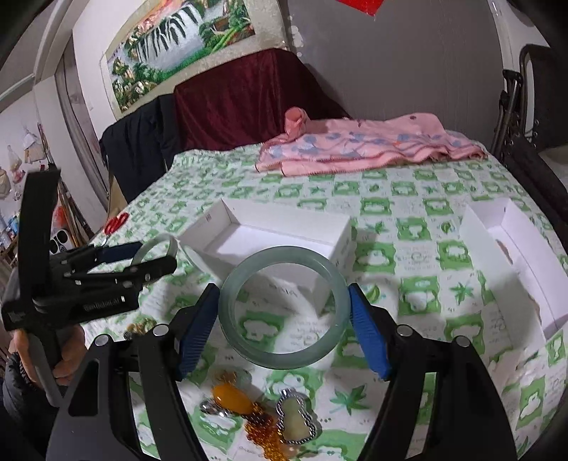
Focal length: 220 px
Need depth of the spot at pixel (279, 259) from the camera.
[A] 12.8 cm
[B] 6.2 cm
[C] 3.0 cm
A
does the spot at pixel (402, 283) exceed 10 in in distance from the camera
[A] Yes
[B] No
B
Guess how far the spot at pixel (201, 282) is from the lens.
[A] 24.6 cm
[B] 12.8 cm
A
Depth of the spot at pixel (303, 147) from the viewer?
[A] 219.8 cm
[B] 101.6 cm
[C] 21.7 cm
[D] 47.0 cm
D
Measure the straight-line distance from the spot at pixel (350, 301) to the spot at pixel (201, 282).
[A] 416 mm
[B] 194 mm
B
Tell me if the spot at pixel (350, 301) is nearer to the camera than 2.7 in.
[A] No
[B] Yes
A
